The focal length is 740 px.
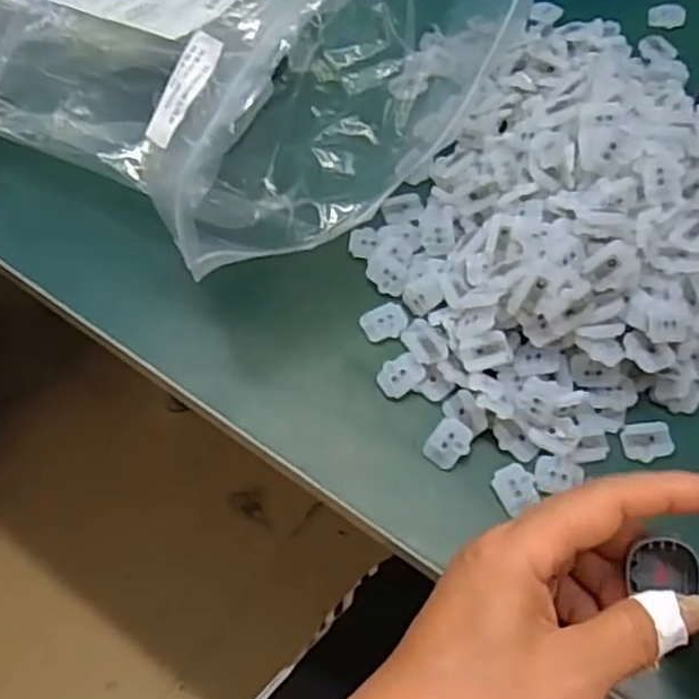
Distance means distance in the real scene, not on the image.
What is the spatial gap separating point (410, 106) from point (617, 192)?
0.505 feet

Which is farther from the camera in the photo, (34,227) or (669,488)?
(34,227)

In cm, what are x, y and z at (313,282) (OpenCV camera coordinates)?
(-1.9, -3.5, 38.9)

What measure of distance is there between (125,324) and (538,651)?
0.27 m

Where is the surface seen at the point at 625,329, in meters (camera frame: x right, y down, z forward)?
(0.122, -0.009, 0.319)

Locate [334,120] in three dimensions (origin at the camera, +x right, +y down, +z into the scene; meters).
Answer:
(-0.008, -0.135, 0.440)

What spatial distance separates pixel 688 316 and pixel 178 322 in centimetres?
25.4

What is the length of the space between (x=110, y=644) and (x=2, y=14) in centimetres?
82.0

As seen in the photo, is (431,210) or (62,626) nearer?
(431,210)

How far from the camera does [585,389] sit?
33.5cm

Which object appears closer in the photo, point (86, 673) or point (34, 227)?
point (34, 227)

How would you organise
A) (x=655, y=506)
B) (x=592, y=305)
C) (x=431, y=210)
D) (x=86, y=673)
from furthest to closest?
(x=86, y=673) → (x=431, y=210) → (x=592, y=305) → (x=655, y=506)

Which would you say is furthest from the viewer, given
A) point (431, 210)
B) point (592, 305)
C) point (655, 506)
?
point (431, 210)

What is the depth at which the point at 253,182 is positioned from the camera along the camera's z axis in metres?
0.41

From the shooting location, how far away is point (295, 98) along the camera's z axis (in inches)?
17.61

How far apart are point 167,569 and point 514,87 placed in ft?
2.68

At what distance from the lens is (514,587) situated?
0.749 ft

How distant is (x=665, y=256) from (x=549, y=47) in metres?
0.19

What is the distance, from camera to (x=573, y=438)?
32.3cm

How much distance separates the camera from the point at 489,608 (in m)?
0.23

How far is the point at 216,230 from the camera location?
0.39m

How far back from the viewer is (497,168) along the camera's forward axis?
37.1cm

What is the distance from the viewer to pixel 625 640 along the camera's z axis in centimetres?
23.2
